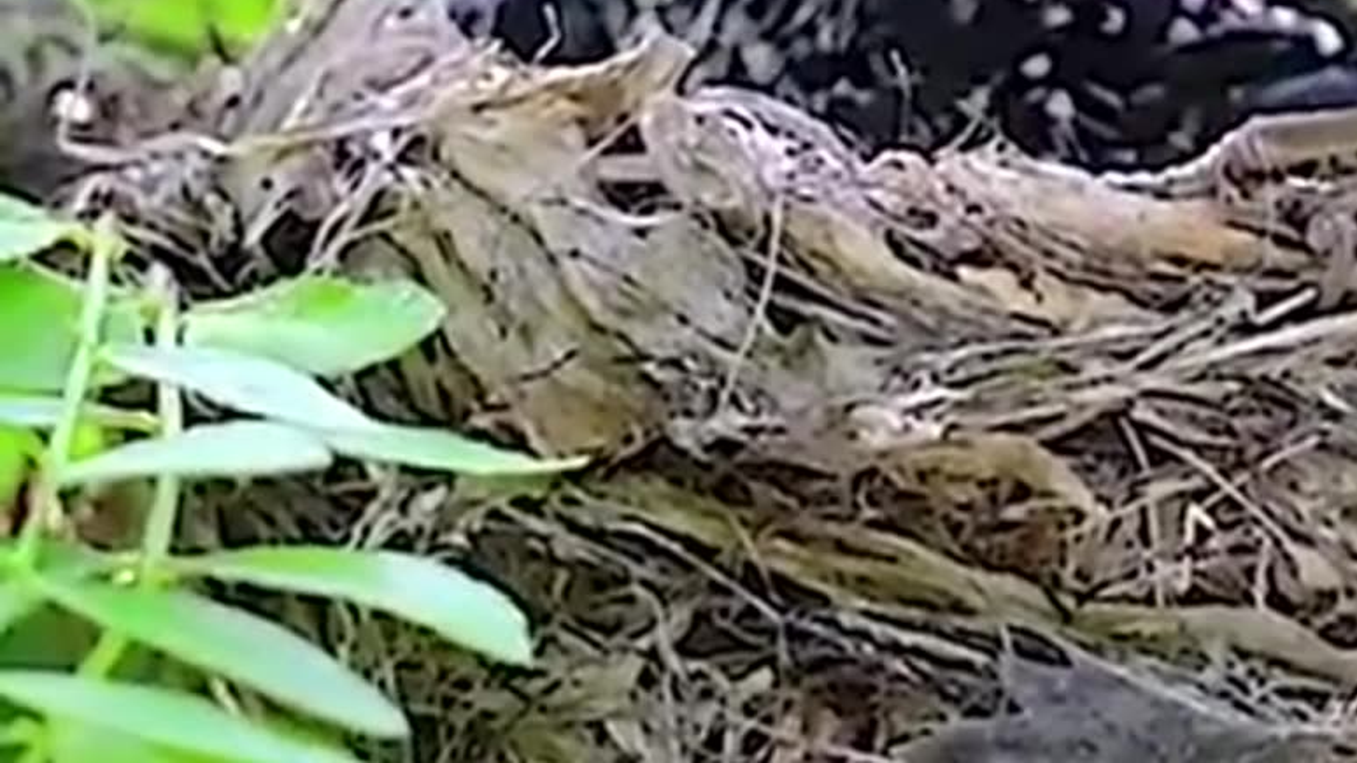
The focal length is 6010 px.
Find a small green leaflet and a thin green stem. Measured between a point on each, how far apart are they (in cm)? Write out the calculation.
Small green leaflet: at (234, 651), depth ~ 33.8 cm
Thin green stem: at (71, 395), depth ~ 35.3 cm
Difference in the image plane ~ 1.8 cm
Depth difference = 35.3 - 33.8 = 1.5 cm
Straight-line distance = sqrt(difference in the image plane**2 + depth difference**2) = sqrt(1.8**2 + 1.5**2) = 2.3 cm
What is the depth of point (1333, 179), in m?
0.489
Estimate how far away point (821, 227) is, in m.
0.461
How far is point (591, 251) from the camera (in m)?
0.452
